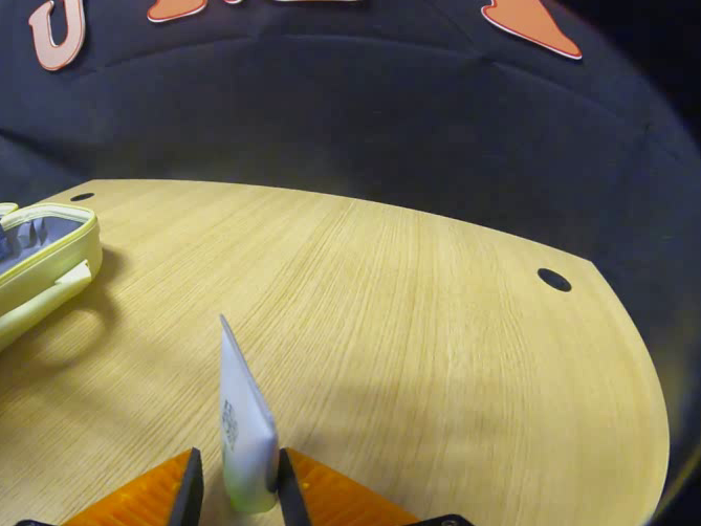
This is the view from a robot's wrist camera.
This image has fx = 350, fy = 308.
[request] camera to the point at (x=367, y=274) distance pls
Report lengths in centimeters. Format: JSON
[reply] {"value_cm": 36}
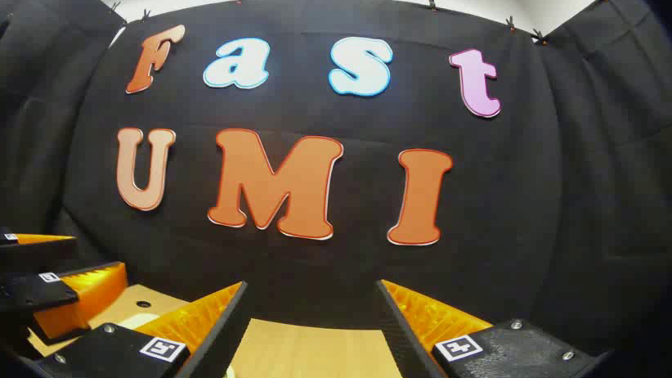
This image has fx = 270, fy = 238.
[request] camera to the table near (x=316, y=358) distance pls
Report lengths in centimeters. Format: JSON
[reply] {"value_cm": 59}
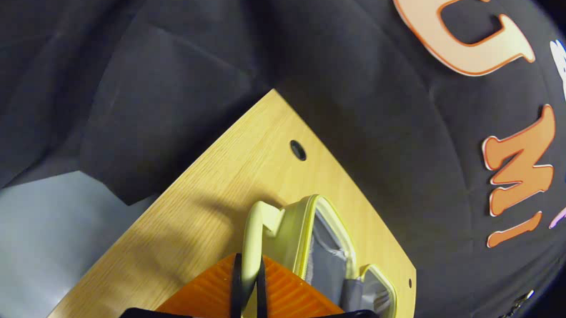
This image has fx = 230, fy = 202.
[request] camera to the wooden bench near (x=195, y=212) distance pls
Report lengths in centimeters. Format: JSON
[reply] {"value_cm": 26}
